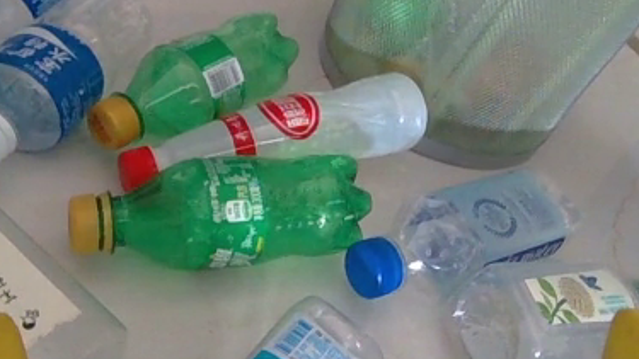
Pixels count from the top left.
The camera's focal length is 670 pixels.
(1) Determine whether the red cap at x=137, y=165 lies to the left or right of the gripper fingers in image coordinates.
Solution: left
(2) Considering only horizontal position, should the light-blue-labelled bottle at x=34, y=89 be moved right or left to be centred in the frame?
Solution: right
(3) Relative to the photo, should the light-blue-labelled bottle be pushed down or up so it arrives at the red cap at x=137, y=165?
Solution: down
